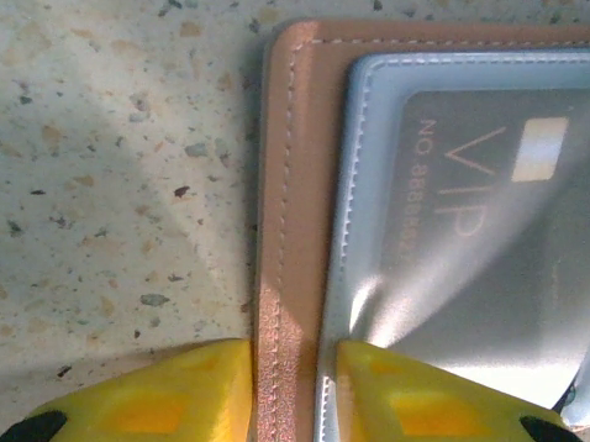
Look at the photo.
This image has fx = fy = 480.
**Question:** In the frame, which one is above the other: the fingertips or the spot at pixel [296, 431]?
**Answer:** In the frame, the fingertips are above the spot at pixel [296, 431].

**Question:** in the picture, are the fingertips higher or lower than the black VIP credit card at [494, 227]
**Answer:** The fingertips are lower in the picture.

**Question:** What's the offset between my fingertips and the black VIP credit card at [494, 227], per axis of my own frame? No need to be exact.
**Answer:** 4 centimetres right, 3 centimetres up and 1 centimetre forward, gripper frame.

